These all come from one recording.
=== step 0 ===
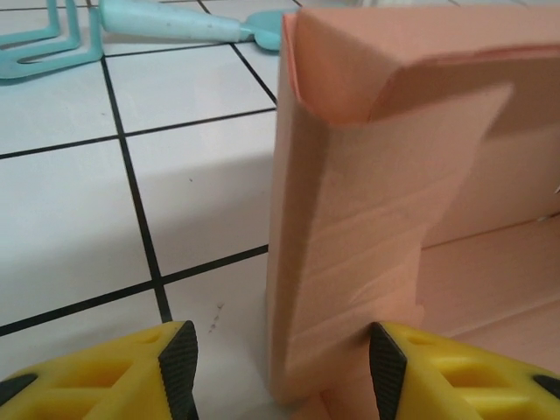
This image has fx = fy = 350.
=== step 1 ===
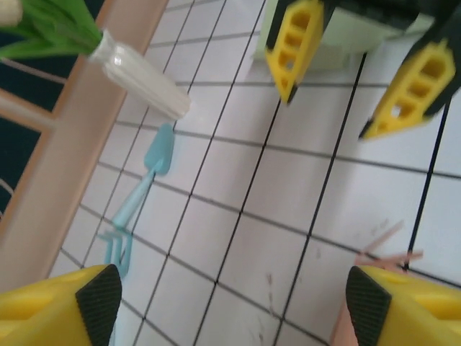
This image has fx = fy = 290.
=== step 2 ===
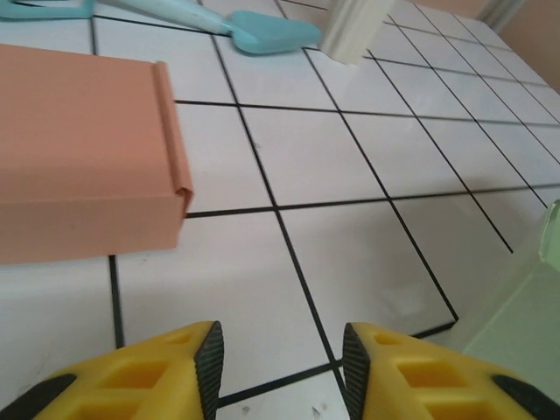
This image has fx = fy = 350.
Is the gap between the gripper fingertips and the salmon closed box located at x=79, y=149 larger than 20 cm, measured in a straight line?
no
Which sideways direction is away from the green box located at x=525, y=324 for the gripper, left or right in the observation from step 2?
left
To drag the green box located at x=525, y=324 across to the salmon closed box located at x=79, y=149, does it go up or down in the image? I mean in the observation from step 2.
up
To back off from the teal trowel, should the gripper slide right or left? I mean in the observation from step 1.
right
